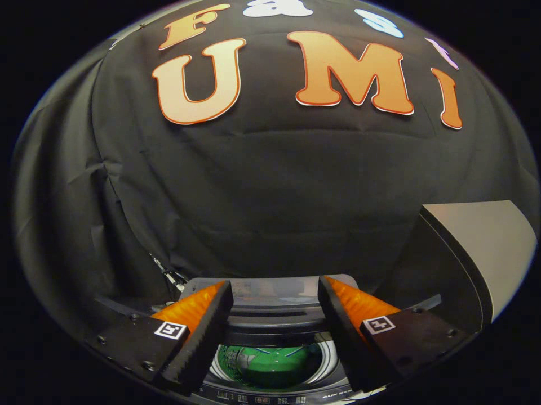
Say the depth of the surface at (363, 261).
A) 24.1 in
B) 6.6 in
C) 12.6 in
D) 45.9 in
A
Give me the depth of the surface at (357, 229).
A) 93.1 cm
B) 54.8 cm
B
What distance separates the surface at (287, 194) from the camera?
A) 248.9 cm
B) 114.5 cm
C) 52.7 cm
C
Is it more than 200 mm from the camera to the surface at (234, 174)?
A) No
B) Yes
B
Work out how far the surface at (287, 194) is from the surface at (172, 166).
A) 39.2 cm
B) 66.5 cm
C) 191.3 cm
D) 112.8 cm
A
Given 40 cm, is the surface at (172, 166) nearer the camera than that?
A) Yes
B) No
B
